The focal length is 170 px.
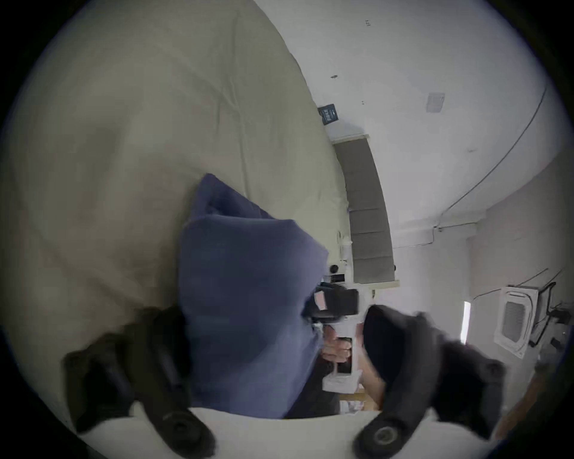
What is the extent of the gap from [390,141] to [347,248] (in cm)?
121.8

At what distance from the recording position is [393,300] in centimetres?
395.7

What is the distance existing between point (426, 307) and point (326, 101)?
5.60 meters

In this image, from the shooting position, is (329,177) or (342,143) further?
(342,143)

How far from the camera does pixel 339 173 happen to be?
998 millimetres

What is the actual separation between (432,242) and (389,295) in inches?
82.61

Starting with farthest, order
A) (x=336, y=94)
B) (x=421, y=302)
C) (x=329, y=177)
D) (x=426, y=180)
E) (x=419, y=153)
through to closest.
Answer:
1. (x=421, y=302)
2. (x=426, y=180)
3. (x=419, y=153)
4. (x=336, y=94)
5. (x=329, y=177)

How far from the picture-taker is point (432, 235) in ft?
12.74

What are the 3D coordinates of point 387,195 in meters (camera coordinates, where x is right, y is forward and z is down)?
(1.638, 2.422, -0.562)

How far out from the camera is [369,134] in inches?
47.90

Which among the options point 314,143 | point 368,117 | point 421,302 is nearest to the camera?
point 314,143

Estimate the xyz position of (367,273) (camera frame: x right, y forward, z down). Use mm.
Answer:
(507, 976, 272)

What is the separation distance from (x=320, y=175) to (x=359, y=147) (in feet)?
3.20

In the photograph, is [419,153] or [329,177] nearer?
[329,177]

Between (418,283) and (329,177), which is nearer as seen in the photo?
(329,177)

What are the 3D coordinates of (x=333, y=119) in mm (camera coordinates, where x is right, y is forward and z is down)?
(352, 1087, -851)

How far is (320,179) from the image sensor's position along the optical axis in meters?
0.47

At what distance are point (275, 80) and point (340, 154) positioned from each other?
109.6 centimetres

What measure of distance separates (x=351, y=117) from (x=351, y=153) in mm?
293

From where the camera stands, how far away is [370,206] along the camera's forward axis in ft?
3.44

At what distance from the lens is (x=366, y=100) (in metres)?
0.88

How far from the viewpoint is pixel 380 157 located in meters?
1.53

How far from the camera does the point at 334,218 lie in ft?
2.15
